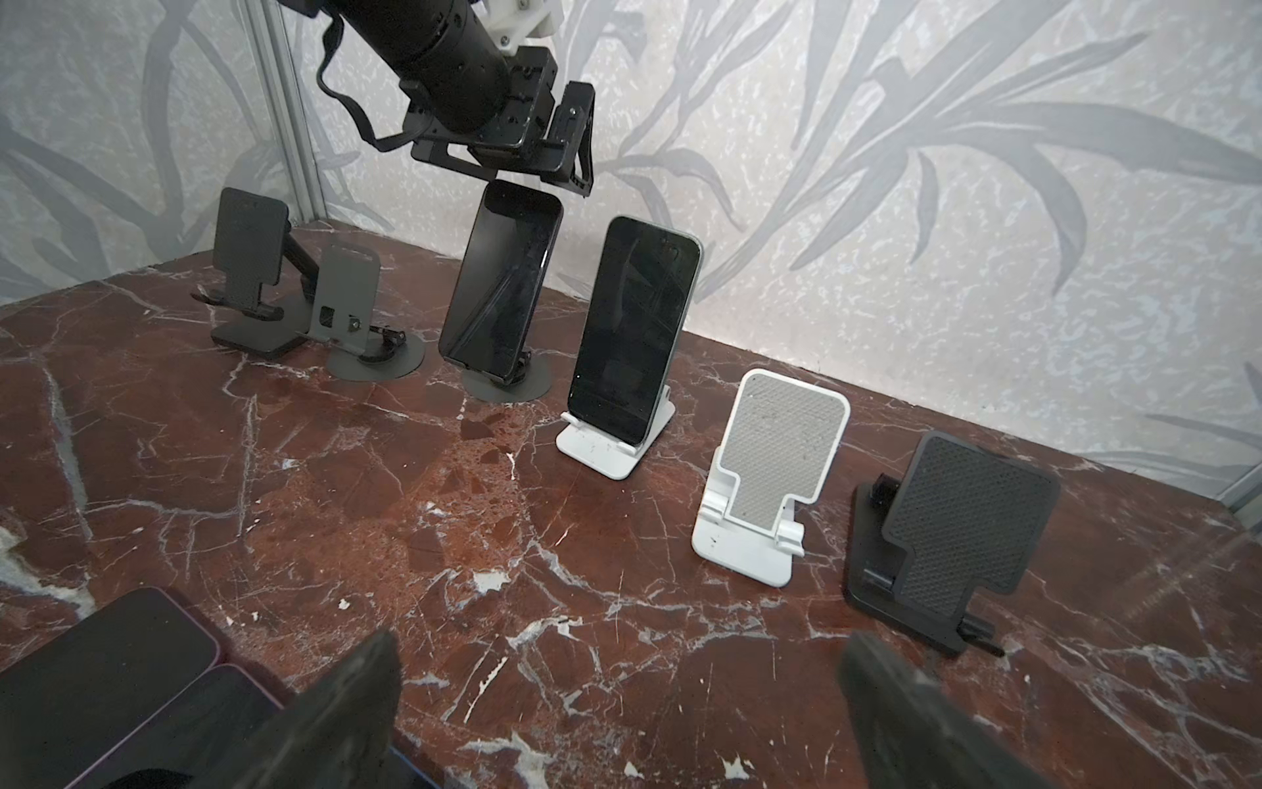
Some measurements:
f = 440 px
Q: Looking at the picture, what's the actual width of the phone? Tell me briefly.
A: About 7.3 cm across.
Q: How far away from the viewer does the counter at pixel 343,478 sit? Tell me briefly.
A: Looks like 31.3 cm.
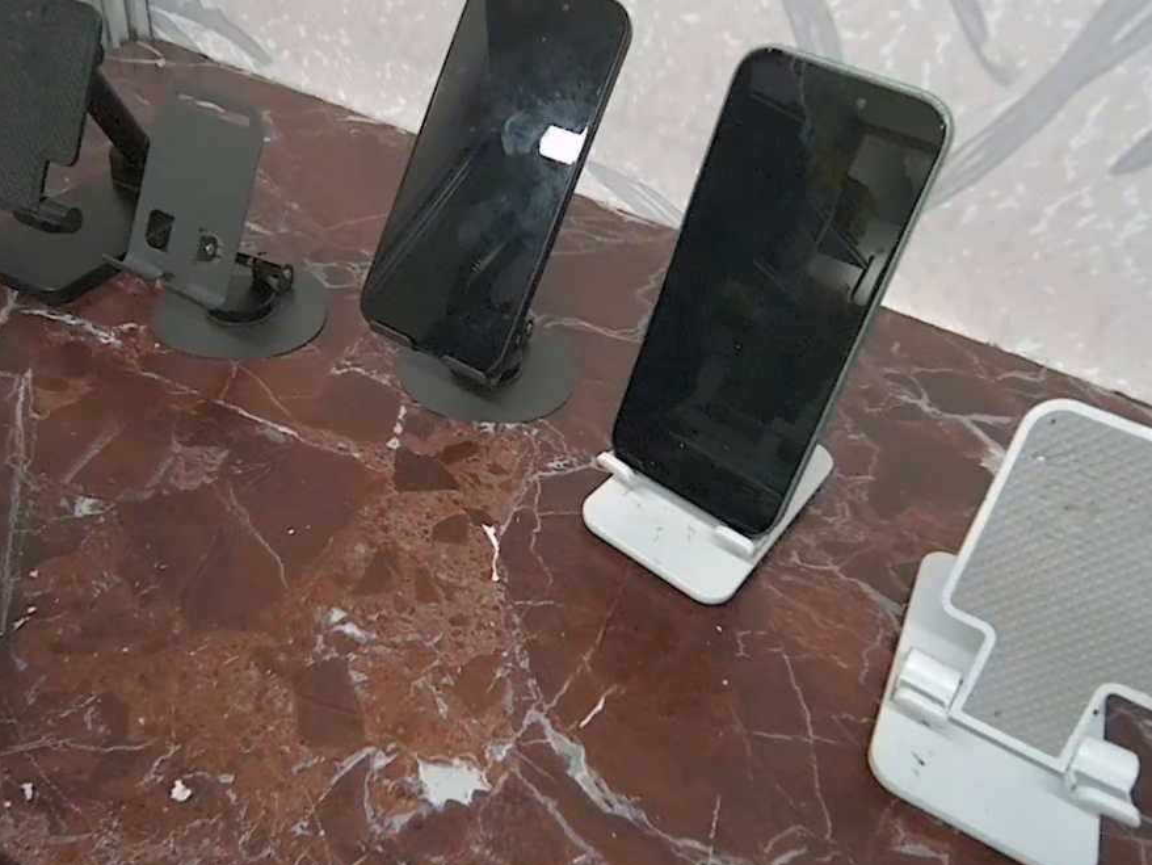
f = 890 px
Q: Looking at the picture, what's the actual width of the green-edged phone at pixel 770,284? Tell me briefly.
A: About 6.9 cm across.
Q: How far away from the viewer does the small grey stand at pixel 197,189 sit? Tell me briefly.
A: Looks like 38.5 cm.
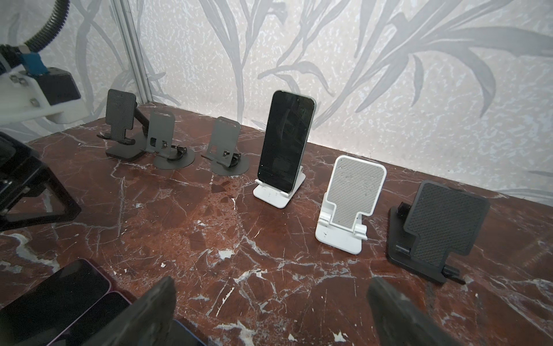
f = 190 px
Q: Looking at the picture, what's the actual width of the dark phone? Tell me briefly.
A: About 6.8 cm across.
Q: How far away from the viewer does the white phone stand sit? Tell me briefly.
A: Looks like 34.8 cm.
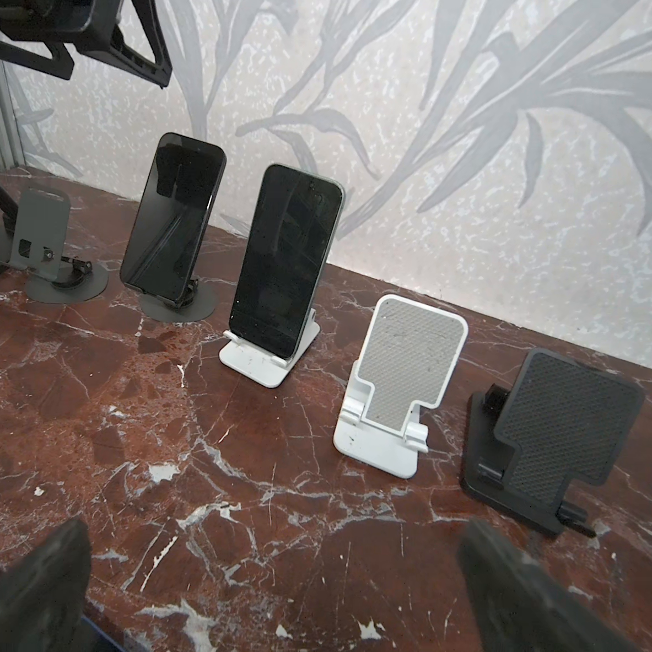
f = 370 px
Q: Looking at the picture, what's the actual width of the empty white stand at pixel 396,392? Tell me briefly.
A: About 6.9 cm across.
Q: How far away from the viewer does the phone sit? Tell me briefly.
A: Looks like 36.3 cm.
